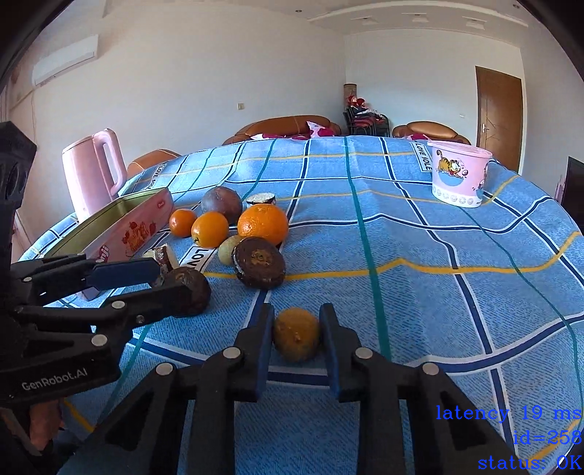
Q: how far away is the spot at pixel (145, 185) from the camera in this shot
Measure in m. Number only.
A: 0.469
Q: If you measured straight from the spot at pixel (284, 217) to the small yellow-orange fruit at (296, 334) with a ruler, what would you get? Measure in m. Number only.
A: 0.120
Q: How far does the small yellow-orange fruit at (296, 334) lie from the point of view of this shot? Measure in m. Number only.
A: 0.100
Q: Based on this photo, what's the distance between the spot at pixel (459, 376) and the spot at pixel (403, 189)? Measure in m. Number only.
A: 0.284
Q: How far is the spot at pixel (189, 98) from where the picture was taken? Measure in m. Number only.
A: 1.886
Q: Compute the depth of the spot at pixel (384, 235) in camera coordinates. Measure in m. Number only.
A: 0.188
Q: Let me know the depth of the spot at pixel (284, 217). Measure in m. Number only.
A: 0.197
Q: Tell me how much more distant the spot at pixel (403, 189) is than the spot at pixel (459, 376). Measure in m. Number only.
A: 0.221
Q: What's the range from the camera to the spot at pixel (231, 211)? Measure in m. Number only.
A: 0.234
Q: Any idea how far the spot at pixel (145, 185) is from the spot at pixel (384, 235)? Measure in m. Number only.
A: 0.566
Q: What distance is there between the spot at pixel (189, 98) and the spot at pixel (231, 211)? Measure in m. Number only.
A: 2.608
